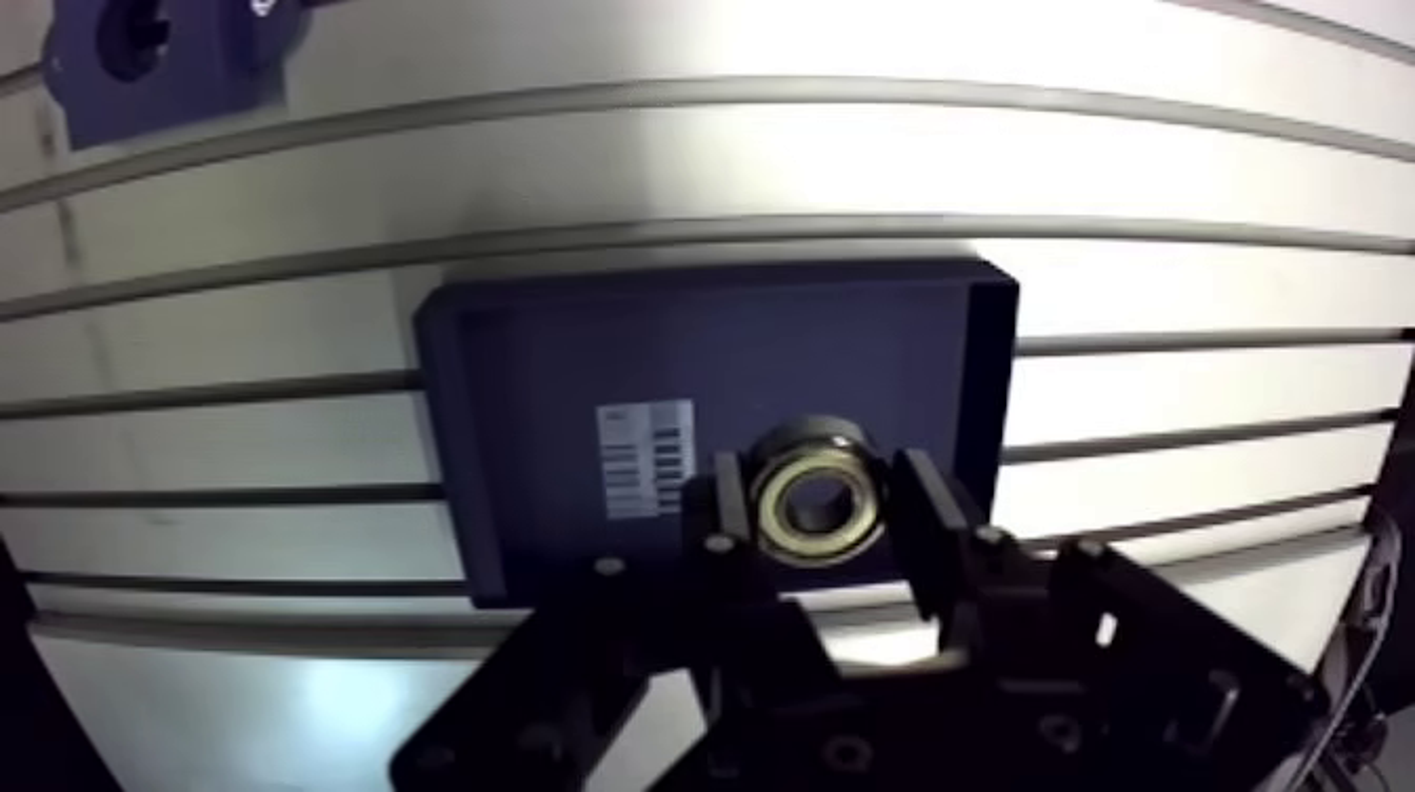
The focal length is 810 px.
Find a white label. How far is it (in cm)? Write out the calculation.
Location: (645, 428)
Edges: (601, 463), (694, 456)
Size in pixels = sqrt((694 - 601)^2 + (463 - 456)^2) = 93 px
True size ≈ 3.6 cm
Distance from the camera = focal length * true size / size in pixels = 810 * 3.6 / 93 = 31.4 cm
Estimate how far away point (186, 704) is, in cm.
36.0
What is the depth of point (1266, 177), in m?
0.276
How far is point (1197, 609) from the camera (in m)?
0.109
